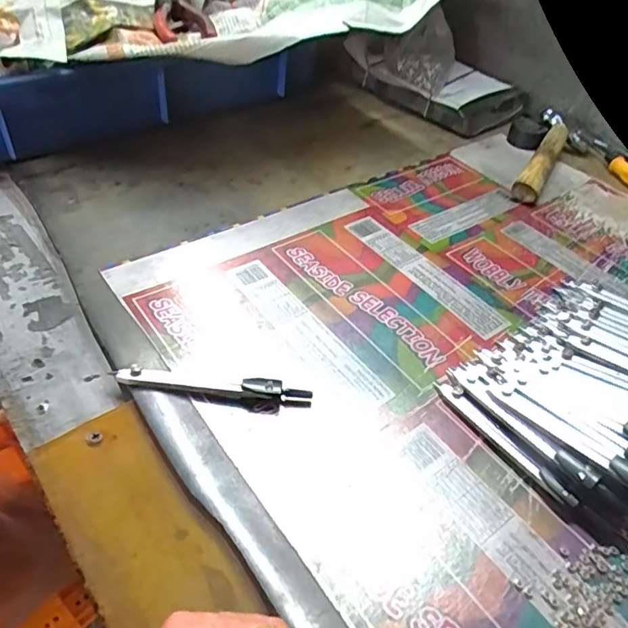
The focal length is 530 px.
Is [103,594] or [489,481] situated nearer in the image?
[103,594]

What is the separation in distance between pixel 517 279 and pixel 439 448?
174 millimetres

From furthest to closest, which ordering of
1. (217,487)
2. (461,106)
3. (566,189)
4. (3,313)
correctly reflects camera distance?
(461,106) > (566,189) > (3,313) > (217,487)

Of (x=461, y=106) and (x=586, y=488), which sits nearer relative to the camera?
(x=586, y=488)

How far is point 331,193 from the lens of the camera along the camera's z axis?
47.9 centimetres

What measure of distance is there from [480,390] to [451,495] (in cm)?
6.7

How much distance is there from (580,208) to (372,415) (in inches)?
12.62

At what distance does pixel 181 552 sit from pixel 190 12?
1.711 ft

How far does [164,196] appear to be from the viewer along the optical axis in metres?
0.467

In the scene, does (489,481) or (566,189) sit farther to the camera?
(566,189)

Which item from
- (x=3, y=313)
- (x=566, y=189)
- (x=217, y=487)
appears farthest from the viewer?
(x=566, y=189)

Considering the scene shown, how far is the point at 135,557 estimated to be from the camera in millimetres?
240

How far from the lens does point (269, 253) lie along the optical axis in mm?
411

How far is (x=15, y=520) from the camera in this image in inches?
20.18

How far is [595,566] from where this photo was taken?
0.256 metres

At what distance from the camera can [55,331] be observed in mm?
341

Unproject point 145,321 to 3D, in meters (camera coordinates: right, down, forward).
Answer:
(-0.111, 0.005, 0.350)

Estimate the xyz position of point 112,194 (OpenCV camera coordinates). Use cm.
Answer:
(-17.3, -10.3, 45.5)

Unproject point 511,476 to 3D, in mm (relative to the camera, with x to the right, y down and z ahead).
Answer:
(108, 88, 289)

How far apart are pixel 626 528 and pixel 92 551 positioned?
263mm

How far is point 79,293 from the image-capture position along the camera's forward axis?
36.2 centimetres

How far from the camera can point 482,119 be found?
572 mm

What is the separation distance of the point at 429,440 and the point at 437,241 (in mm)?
196
